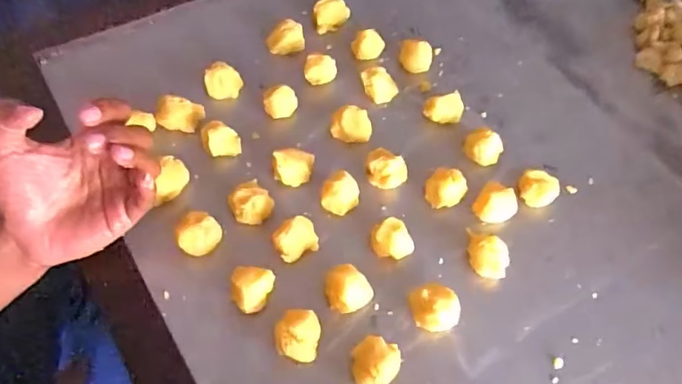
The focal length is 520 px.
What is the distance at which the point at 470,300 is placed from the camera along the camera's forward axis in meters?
0.406

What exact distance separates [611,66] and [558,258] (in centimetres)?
24.0

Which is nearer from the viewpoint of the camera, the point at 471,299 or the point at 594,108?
the point at 471,299

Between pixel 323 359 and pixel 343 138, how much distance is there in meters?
0.197

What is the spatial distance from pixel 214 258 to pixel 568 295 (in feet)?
0.917

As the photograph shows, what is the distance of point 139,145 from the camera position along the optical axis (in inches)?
13.39

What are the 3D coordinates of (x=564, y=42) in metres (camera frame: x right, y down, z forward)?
(0.236, -0.158, 0.552)

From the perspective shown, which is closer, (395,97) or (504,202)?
(504,202)

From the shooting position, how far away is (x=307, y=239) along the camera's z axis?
0.402 meters

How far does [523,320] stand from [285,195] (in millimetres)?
217

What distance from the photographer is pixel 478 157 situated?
467 millimetres

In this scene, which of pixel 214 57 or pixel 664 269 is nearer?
pixel 664 269

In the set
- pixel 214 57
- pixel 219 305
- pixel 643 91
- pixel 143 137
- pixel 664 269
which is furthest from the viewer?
pixel 643 91

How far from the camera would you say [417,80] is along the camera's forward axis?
1.714 ft

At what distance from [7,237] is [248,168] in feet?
0.602

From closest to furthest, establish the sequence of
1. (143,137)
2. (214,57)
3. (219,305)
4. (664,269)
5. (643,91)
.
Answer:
(143,137)
(219,305)
(664,269)
(214,57)
(643,91)

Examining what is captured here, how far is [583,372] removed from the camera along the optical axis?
14.97 inches

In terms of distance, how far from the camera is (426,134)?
48.8 centimetres

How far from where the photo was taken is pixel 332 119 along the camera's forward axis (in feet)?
1.530

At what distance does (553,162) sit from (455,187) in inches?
4.65

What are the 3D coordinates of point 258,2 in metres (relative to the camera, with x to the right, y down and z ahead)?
(-0.092, -0.211, 0.580)

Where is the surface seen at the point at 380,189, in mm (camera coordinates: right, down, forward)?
(34, -2, 452)

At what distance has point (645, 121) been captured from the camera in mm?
521
